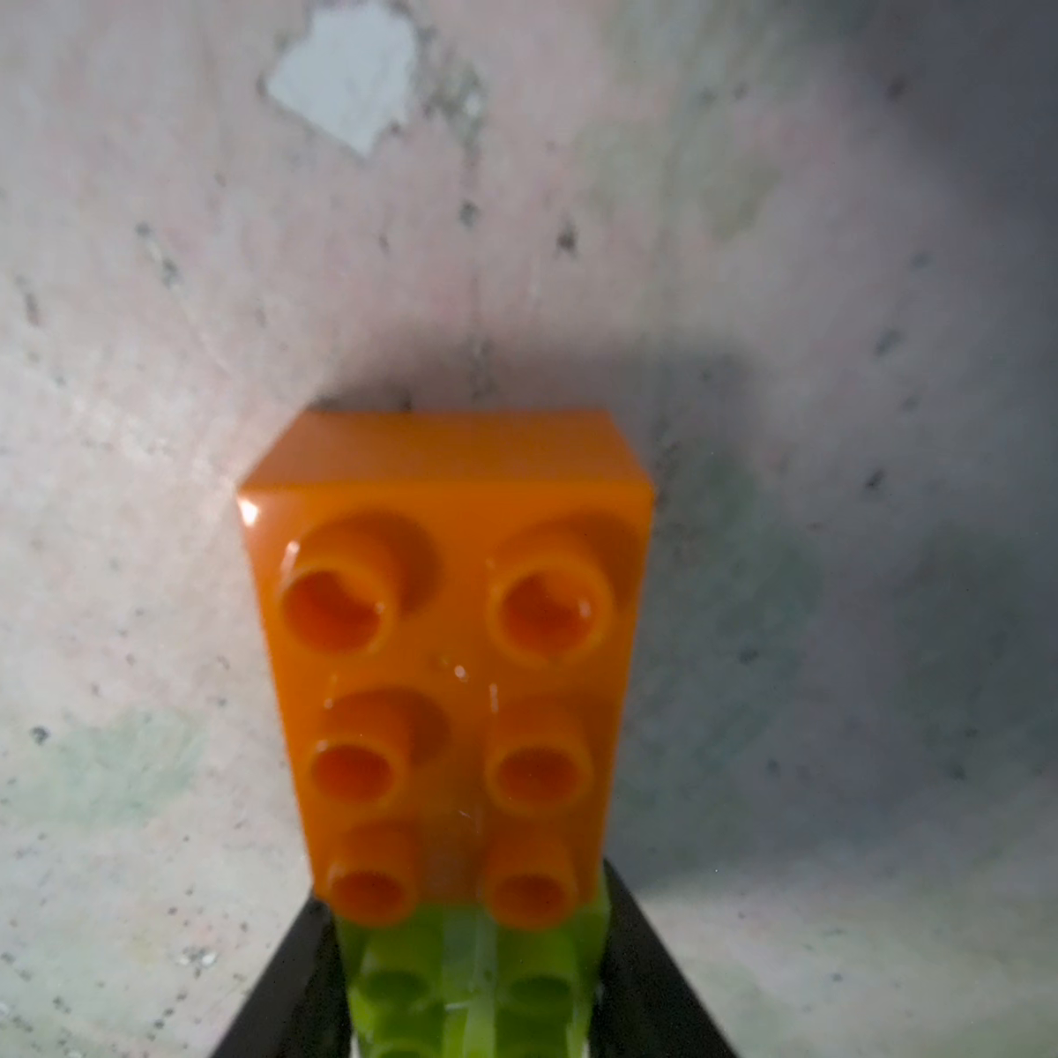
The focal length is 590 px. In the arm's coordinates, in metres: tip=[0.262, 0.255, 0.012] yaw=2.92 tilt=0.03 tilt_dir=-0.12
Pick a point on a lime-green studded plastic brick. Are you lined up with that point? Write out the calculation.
Lime-green studded plastic brick: pixel (463, 986)
Where the gripper would land: (453, 883)
Error right in the picture ≈ 0.001 m
Error up in the picture ≈ 0.012 m (measured parallel to the ground, though from here the point appears below the landing spot)
Picture right, in the arm's axes = (cos(yaw), sin(yaw)) = (cos(2.92), sin(2.92)) = (-0.976, 0.220)
Picture up, in the arm's axes = (-sin(yaw), cos(yaw)) = (-0.220, -0.976)
Move = error right × picture right + error up × picture up = 0.001 × (-0.976, 0.220) + 0.012 × (-0.220, -0.976) = (-0.004, -0.011) m
New position = tip + move = (0.262, 0.255) + (-0.004, -0.011) = (0.258, 0.244) m
Length of the move = √((-0.004)² + (-0.011)²) = 0.012 m
Lined up (within 0.02 m)? 0.012 < 0.02, so yes
